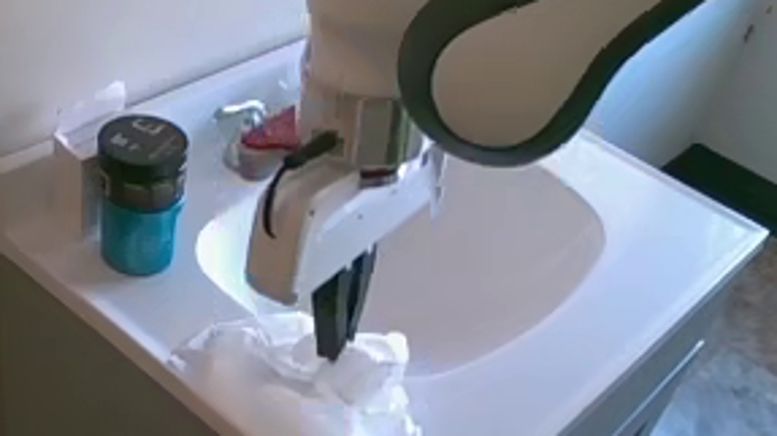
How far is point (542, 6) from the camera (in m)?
0.505
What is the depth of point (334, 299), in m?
0.749
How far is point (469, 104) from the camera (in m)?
0.529
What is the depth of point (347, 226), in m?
0.692
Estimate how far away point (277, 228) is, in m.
0.647
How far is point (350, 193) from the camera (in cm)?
67.8
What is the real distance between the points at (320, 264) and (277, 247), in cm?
4.2
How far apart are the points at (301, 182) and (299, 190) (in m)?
0.008
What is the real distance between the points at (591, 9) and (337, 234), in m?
0.229
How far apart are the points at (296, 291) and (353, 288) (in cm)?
9.7
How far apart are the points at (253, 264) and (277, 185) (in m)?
0.060
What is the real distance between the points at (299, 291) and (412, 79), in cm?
16.9
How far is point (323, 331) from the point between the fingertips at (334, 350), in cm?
2.5
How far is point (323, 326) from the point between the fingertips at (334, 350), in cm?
3.0
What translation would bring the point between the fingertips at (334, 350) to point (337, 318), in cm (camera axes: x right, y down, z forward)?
-0.1, -2.4, -3.7
